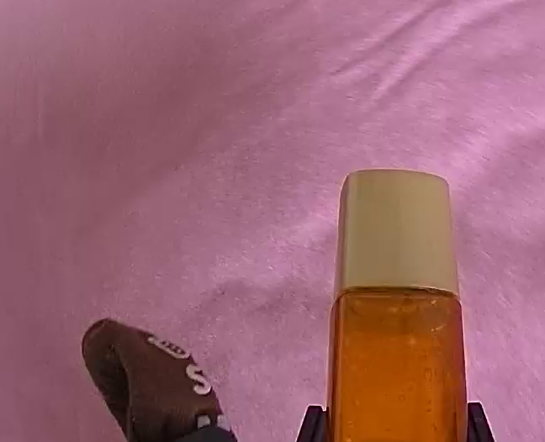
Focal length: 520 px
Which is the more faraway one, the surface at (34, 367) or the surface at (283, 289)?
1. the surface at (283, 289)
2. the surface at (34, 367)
2
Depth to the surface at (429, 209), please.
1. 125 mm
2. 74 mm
1
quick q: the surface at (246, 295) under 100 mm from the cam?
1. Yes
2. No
2
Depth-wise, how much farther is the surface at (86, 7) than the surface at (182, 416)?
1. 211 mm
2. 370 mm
2
